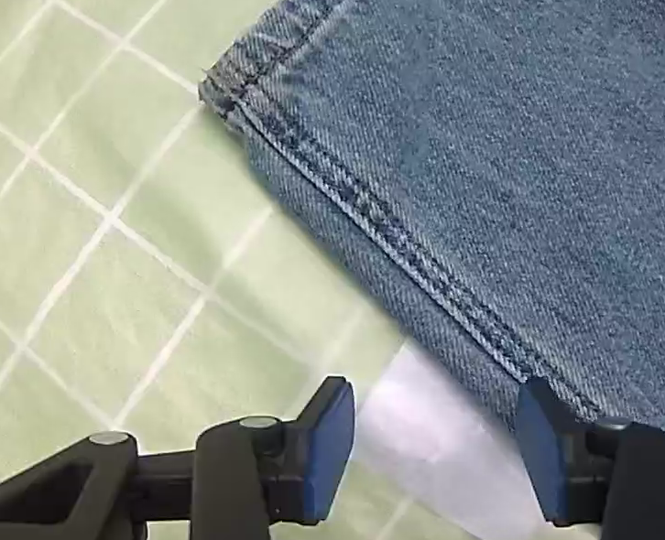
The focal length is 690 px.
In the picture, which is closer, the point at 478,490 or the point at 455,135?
the point at 478,490

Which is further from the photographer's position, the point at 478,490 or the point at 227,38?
the point at 227,38

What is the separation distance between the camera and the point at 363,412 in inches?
6.96

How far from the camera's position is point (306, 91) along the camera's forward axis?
0.633 feet

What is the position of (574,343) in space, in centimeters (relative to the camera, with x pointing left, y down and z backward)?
(-6.4, 2.0, -17.4)

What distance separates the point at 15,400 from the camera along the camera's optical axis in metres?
0.183

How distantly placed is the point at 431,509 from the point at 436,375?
3.6 centimetres

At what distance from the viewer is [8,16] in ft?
0.705

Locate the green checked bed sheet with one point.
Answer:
(6, 154)

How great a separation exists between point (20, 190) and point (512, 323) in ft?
0.502

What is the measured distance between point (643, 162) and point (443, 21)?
7.5 cm

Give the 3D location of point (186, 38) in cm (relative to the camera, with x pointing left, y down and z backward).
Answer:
(4.9, -7.3, -20.8)

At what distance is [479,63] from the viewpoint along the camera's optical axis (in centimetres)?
19.8

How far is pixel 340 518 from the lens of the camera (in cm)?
17.0

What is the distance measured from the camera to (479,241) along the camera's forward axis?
7.29 inches

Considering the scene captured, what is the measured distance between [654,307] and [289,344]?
0.330ft

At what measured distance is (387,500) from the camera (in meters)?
0.171
